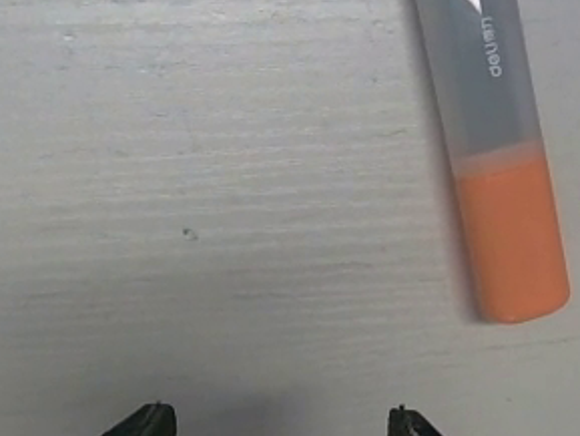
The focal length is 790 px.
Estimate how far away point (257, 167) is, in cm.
20.2
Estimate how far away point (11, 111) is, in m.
0.191
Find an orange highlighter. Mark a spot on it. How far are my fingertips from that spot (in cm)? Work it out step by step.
Where the fingertips would meet: pixel (277, 426), depth ≈ 14.9 cm
Orange highlighter: pixel (494, 129), depth ≈ 19.2 cm
Forward = object depth - fingertip depth = 19.2 - 14.9 = 4.3 cm
Right of the fingertips ≈ 5.1 cm
Down from the fingertips ≈ -6.7 cm
Distance = √(forward² + right² + down²) = √(4.3² + 5.1² + (-6.7)²) = 9.5 cm
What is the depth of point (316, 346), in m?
0.218
